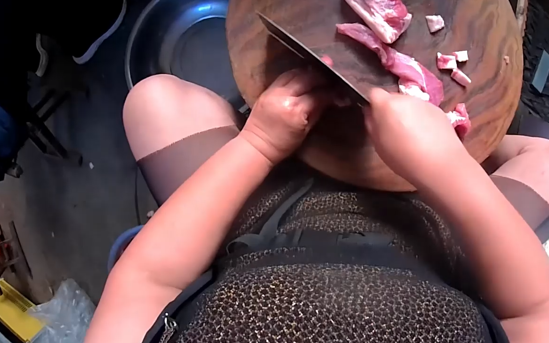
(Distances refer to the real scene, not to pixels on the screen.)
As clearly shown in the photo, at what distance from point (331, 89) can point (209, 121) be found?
16.3cm

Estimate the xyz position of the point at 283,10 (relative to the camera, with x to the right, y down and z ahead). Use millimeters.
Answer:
(7, -230, 368)

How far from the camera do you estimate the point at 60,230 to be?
0.86 meters

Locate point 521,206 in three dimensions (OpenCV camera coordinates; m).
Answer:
(0.341, 0.048, 0.292)

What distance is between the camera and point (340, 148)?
38.3 centimetres

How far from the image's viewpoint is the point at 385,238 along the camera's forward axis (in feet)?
0.93

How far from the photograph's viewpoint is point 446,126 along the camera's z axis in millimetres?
235

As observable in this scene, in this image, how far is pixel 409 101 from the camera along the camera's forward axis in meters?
0.25

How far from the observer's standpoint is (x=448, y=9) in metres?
0.33

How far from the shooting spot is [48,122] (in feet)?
2.42

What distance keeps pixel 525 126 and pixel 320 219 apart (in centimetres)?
78.6

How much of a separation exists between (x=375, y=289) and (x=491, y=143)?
33.1 centimetres

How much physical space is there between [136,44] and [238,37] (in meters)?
0.46

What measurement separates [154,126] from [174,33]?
1.708 feet

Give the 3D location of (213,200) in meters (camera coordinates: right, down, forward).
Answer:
(-0.066, 0.031, 0.306)

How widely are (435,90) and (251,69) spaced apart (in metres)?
0.26

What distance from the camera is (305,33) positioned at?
0.37 meters

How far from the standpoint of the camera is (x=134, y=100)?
34.4cm

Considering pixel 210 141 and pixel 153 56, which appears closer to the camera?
pixel 210 141
